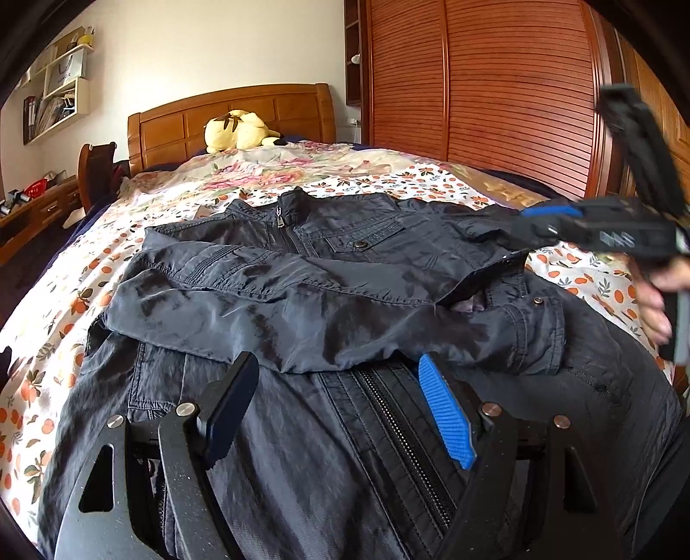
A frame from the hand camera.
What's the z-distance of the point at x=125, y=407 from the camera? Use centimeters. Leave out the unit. 13.6
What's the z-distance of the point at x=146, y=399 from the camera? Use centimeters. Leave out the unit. 14.6
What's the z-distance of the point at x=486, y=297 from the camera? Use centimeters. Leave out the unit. 22.6
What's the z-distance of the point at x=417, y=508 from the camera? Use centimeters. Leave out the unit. 8.8
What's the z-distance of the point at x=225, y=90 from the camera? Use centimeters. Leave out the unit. 113.5
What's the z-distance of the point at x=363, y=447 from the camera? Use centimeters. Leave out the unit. 12.2
